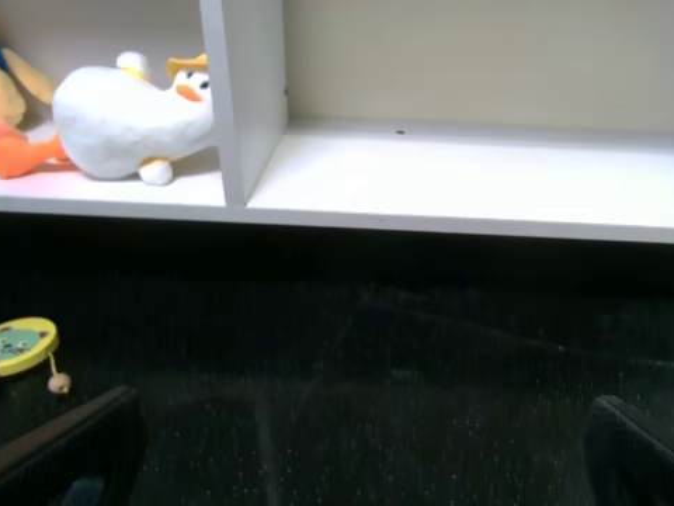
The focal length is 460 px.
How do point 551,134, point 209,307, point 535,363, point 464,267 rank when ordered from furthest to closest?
1. point 551,134
2. point 464,267
3. point 209,307
4. point 535,363

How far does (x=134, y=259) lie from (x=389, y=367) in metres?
0.256

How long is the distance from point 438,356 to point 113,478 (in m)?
0.263

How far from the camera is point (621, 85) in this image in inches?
16.99

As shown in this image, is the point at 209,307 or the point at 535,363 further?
the point at 209,307

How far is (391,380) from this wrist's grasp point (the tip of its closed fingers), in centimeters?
21.5

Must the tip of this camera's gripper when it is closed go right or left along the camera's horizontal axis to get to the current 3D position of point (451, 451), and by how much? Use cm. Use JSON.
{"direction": "right", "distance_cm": 5.9}

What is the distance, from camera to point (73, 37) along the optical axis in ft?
1.435

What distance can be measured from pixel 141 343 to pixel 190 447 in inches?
3.98

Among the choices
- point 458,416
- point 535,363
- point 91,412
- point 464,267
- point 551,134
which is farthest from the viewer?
point 551,134

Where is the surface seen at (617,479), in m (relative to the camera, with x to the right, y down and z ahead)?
(0.052, 0.042, 0.082)

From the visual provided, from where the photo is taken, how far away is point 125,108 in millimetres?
315

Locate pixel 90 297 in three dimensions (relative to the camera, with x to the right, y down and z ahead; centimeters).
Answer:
(-19.8, 3.6, 38.2)

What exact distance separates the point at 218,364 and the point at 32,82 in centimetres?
32.4

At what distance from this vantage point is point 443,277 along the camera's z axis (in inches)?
15.74

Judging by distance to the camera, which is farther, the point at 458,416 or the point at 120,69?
the point at 120,69

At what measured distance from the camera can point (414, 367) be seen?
0.314 metres

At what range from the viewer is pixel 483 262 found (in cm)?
42.0

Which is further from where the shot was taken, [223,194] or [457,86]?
[457,86]

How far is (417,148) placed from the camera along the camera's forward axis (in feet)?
1.347

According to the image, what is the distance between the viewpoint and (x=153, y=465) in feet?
0.840

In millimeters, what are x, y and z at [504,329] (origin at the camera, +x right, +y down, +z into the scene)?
(129, 59, 344)

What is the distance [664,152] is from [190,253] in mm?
453

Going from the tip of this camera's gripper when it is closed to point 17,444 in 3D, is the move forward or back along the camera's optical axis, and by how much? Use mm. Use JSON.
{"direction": "back", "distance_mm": 25}

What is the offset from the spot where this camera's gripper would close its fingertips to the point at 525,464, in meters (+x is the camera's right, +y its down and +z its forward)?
(0.100, 0.088, 0.152)

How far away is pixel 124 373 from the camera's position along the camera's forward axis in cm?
31.3

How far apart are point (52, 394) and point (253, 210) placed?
17.0 cm
